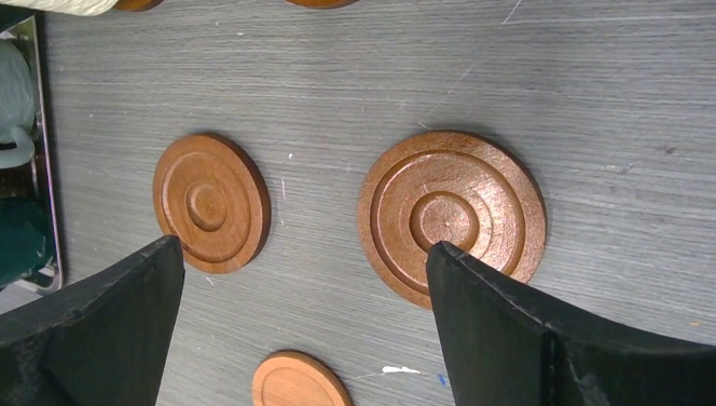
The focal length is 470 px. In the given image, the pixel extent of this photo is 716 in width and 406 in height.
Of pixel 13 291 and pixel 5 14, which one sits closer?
pixel 5 14

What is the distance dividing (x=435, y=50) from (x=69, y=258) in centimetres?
41.5

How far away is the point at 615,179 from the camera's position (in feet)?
0.81

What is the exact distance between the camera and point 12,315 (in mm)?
81

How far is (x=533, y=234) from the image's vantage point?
25.8 cm

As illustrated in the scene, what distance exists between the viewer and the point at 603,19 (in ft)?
0.77

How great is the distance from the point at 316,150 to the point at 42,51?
0.30 m

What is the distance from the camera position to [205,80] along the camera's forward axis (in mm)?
334

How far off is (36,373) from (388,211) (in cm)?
23.6

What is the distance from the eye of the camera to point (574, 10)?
237 mm

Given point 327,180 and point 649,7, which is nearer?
point 649,7

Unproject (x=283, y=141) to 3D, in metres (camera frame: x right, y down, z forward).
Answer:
(-0.053, -0.042, 0.321)

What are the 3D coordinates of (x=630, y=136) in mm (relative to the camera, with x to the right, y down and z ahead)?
(133, -33, 242)

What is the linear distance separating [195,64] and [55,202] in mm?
238

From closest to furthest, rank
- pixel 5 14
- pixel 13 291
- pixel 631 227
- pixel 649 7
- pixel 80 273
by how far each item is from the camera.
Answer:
pixel 649 7
pixel 631 227
pixel 5 14
pixel 80 273
pixel 13 291

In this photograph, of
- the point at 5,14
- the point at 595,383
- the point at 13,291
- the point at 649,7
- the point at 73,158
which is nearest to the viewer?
the point at 595,383

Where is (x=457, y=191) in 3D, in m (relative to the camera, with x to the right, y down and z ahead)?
(0.056, -0.007, 0.272)

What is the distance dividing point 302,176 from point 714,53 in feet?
0.74

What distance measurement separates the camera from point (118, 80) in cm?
37.0

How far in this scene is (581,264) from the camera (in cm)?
26.5

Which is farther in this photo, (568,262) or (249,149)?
(249,149)

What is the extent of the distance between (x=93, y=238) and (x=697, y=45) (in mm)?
472

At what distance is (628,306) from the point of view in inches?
10.26
